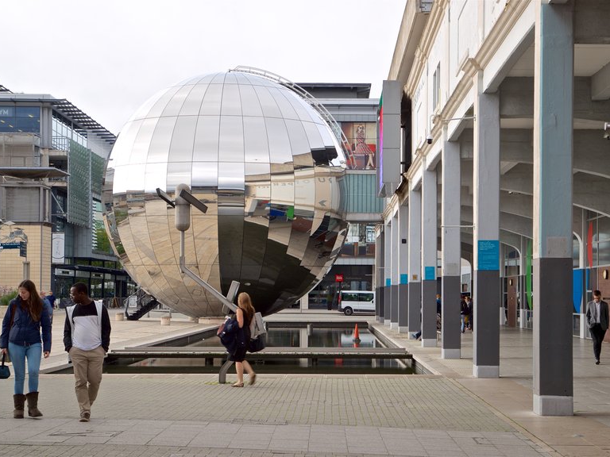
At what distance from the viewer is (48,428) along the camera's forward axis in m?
9.10

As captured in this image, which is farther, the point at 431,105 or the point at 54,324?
the point at 54,324

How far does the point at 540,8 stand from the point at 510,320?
3289 centimetres

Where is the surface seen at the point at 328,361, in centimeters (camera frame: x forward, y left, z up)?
(2038, -56, -315)

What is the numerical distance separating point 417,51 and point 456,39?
25.7 ft

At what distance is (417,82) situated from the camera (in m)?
28.0

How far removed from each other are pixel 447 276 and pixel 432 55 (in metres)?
7.12

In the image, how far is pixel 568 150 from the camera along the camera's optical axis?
1075 centimetres

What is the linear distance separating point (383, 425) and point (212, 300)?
16.8 meters

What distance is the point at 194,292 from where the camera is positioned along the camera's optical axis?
83.2ft

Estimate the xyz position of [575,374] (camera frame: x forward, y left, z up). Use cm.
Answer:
(1616, -512, -276)

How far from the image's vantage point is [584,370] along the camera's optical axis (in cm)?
1701

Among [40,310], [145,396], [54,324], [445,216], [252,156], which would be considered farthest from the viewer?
[54,324]

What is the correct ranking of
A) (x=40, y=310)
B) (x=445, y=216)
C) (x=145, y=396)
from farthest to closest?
(x=445, y=216) → (x=145, y=396) → (x=40, y=310)

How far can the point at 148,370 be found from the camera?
704 inches

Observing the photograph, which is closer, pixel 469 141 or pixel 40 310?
pixel 40 310

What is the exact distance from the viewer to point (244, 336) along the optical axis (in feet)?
44.8

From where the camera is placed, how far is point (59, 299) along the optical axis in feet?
259

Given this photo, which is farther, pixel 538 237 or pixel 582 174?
pixel 582 174

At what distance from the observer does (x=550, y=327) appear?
10.7 metres

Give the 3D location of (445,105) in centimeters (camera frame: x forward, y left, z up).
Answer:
(1919, -315, 276)

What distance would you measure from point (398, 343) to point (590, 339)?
21.9ft

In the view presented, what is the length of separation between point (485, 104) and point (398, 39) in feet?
49.4
